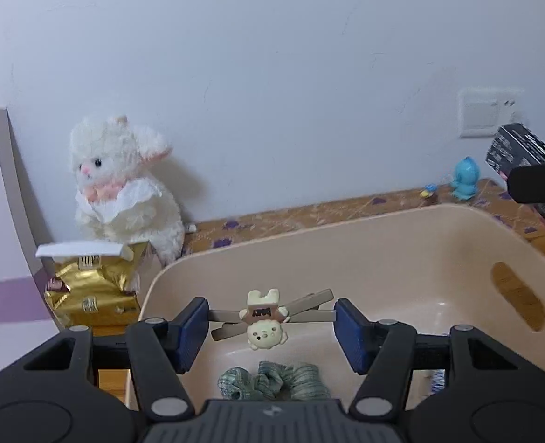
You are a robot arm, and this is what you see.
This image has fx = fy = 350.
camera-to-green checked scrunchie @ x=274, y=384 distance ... 11 inches
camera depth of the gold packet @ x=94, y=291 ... 15 inches
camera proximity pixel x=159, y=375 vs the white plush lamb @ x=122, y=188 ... Pixel x=159, y=375
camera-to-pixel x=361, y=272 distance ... 12 inches
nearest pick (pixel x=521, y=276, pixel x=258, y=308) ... Pixel x=258, y=308
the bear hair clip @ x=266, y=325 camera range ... 6 inches
